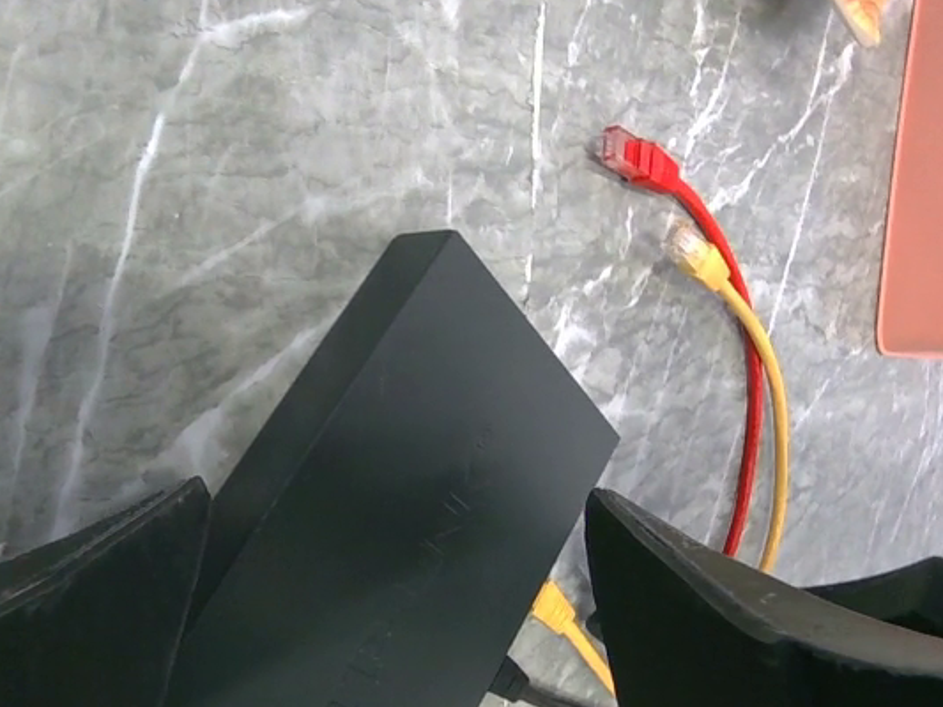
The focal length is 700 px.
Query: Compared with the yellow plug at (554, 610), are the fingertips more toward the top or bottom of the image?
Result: top
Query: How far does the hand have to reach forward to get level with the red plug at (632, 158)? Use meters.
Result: 0.142 meters
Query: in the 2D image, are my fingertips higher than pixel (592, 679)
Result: yes
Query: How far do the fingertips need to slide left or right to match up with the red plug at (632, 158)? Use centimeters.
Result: 7.7 centimeters right
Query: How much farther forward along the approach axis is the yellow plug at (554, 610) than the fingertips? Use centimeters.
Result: 1.9 centimeters
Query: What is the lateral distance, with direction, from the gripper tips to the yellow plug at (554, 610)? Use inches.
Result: 2.0 inches right
